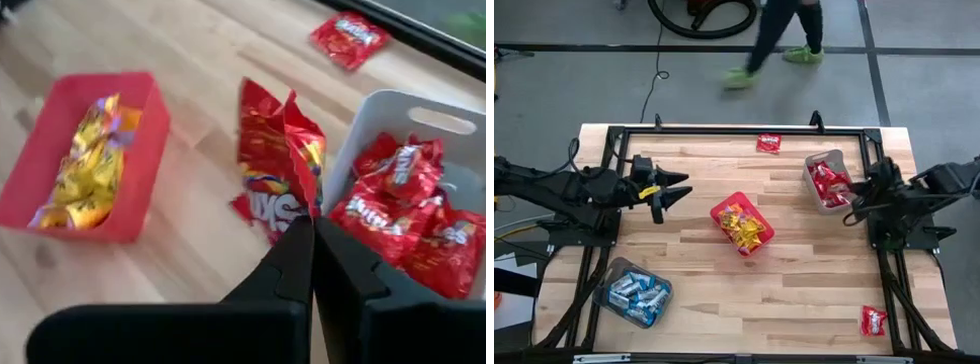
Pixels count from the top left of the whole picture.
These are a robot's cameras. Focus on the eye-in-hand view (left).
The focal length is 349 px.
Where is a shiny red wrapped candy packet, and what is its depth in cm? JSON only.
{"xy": [278, 171], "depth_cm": 12.0}
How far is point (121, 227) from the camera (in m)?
0.332
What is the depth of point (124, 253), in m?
0.364
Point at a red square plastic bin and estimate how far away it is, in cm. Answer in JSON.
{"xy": [142, 148], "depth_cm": 36.2}
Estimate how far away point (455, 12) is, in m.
1.483
